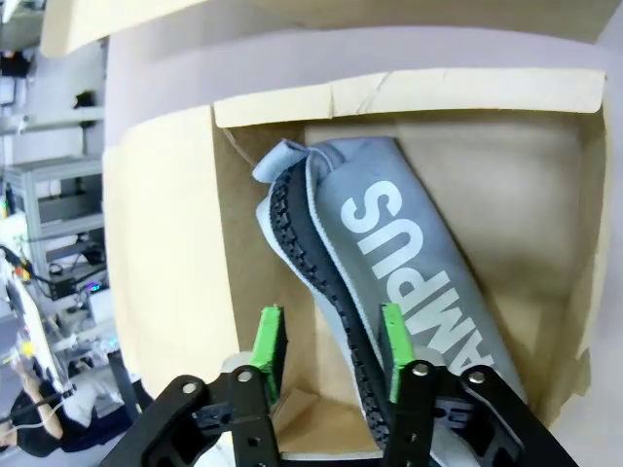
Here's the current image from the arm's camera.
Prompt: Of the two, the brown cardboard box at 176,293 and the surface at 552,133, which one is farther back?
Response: the brown cardboard box at 176,293

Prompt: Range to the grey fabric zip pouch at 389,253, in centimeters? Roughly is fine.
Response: 19 cm

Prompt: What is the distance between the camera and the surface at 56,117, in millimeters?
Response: 1459 mm

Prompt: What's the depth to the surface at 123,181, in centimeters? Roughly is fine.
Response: 25 cm

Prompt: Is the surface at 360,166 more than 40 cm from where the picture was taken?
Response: no

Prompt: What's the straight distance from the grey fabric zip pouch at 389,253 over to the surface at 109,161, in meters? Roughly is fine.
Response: 0.28 m

